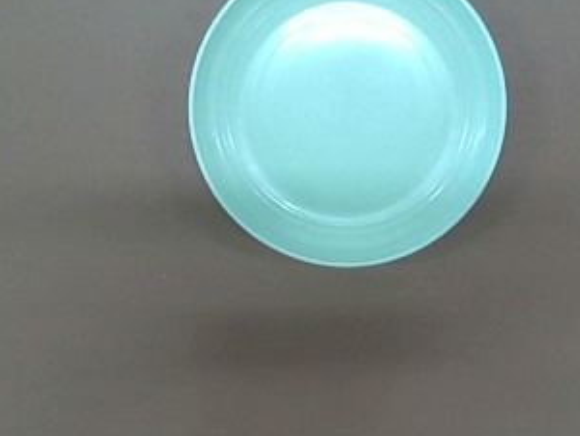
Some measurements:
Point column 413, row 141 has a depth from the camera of 48.7 cm.
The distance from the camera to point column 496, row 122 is 46.3 cm.
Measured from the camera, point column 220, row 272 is 51.8 cm away.
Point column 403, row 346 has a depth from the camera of 52.2 cm.
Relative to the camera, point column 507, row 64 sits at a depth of 47.9 cm.
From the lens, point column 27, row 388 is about 54.4 cm away.
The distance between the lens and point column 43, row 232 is 51.9 cm.
